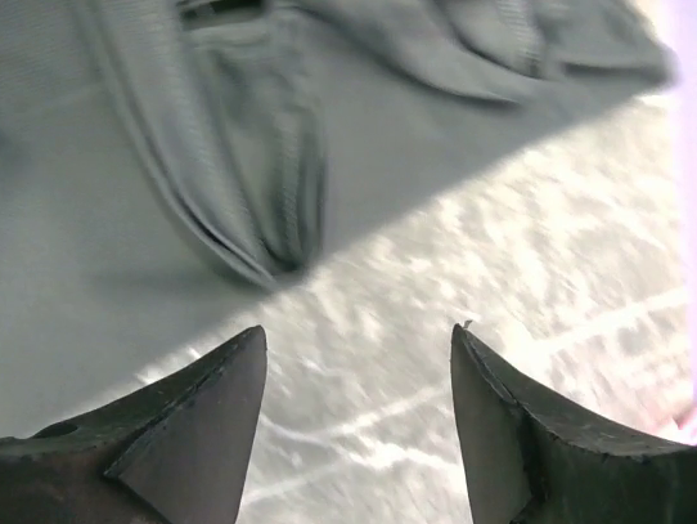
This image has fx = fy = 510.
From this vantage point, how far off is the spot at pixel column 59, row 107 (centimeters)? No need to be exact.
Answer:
18 centimeters.
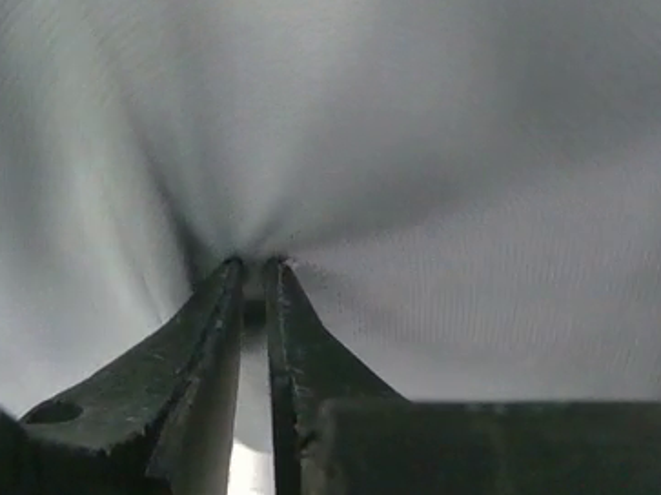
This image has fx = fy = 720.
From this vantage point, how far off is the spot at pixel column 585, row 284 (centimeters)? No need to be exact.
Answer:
16 centimeters.
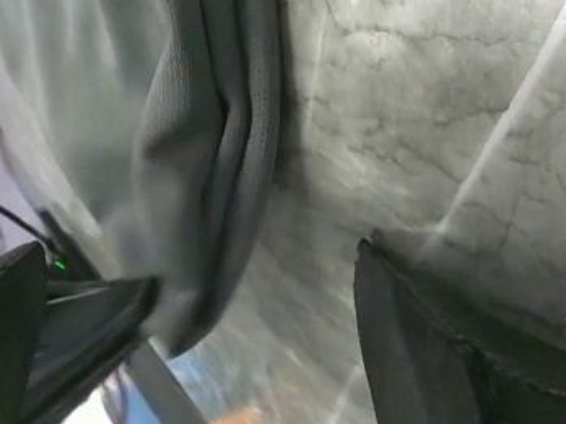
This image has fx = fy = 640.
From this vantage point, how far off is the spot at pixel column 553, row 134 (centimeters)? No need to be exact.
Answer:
10 centimeters.
